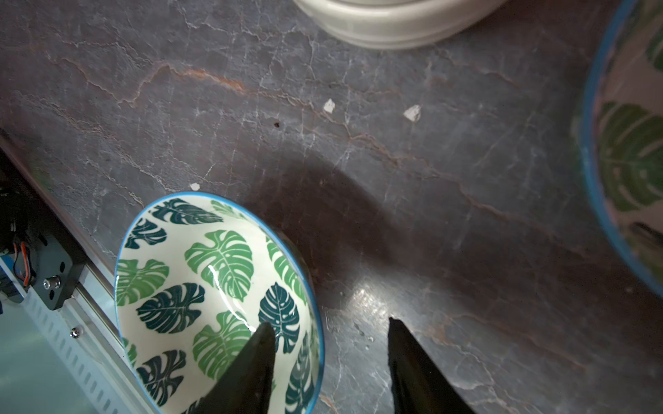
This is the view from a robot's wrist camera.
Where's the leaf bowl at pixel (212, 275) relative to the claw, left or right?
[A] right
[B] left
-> [B]
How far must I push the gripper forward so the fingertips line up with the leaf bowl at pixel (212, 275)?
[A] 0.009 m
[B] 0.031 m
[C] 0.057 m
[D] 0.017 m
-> [C]
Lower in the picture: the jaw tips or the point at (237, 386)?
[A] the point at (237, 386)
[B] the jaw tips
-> [A]
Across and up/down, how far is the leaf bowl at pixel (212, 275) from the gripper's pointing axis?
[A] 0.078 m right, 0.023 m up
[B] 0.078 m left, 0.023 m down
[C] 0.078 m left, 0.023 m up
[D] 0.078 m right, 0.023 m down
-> [B]
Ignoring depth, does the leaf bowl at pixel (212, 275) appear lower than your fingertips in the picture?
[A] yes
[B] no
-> [B]
